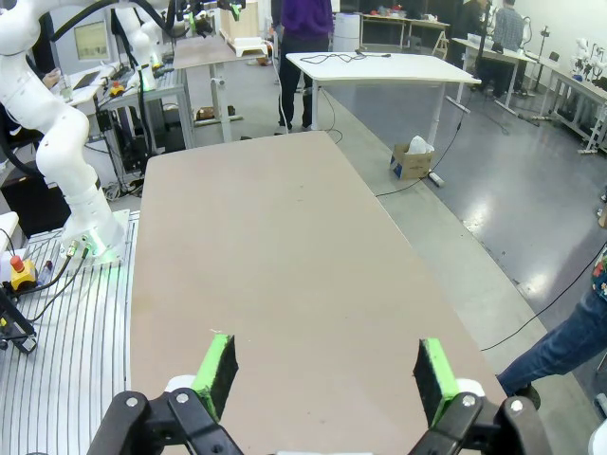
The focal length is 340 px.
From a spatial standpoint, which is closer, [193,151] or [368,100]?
[193,151]

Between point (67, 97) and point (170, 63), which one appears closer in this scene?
point (67, 97)

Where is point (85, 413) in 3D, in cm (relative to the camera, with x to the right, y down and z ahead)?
(-46.8, 38.1, 55.8)

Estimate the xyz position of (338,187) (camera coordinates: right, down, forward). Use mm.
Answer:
(91, -131, 901)

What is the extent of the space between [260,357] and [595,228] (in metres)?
3.036

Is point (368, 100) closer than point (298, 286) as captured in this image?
No

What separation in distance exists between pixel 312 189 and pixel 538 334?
1.566m

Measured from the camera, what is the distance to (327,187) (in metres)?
0.900

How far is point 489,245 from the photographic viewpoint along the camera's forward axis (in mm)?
2025

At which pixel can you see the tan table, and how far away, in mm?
(275, 247), 734 mm

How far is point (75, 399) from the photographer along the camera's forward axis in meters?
0.577

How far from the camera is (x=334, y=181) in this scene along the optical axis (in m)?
0.920

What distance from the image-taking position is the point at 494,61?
3.808 m

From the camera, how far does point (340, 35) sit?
14.097ft

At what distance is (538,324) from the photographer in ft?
5.152

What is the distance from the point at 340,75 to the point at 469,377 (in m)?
1.618

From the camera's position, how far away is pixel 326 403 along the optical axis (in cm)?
48.6

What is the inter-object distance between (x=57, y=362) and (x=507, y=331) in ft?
6.339
